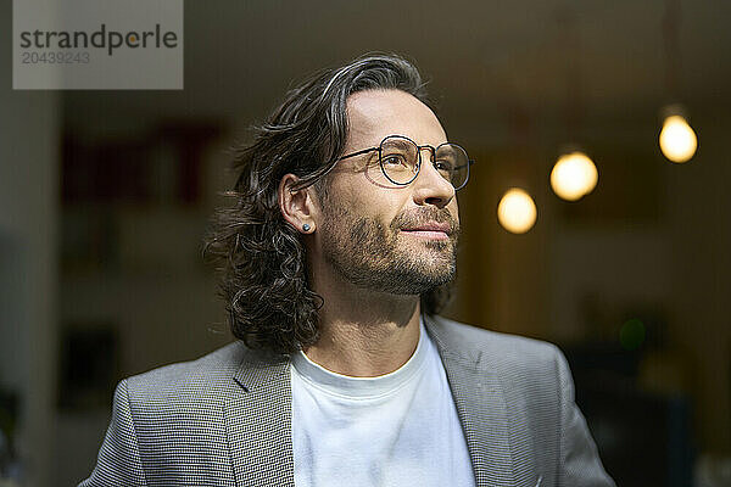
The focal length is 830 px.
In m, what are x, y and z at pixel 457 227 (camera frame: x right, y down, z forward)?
(0.17, -0.03, 1.57)

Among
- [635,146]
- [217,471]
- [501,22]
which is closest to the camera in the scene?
[217,471]

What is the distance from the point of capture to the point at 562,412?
1698 millimetres

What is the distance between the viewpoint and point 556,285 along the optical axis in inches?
113

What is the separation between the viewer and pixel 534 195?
2557 mm

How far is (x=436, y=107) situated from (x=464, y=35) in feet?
1.15

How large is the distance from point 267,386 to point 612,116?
5.35ft

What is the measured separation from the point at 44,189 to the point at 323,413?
3.20 ft

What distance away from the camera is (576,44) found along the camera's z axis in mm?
2377

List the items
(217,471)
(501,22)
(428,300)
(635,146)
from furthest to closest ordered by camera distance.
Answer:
(635,146), (501,22), (428,300), (217,471)

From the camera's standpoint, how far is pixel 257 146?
5.63 feet

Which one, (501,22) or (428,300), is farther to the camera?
(501,22)

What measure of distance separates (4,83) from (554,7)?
1345mm

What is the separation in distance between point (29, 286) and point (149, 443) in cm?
69

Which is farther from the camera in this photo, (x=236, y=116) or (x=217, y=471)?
(x=236, y=116)

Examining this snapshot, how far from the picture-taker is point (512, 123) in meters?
2.66

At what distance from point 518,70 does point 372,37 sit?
69 centimetres

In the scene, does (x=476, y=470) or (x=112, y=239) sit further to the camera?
(x=112, y=239)

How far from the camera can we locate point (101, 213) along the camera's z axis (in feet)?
7.65

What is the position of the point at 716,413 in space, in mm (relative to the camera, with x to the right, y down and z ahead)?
(1212, 586, 2877)

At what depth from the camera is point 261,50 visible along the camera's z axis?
1.98 metres

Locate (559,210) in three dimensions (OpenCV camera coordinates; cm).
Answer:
(61, -10, 261)

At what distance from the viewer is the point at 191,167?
2.36 metres
